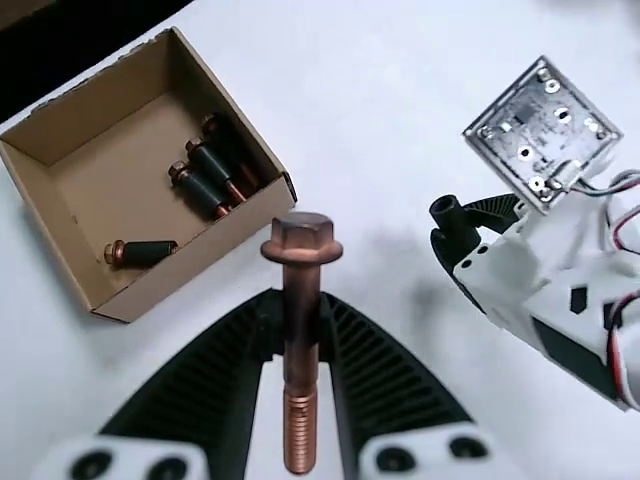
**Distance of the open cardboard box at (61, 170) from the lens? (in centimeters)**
37.0 centimeters

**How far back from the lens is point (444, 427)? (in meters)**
0.082 meters

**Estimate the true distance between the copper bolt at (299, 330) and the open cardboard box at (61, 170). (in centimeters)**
32.9 centimeters

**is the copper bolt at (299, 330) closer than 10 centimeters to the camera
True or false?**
False

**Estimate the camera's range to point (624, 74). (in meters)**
0.364 meters

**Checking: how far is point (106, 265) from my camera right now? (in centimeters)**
34.0 centimeters

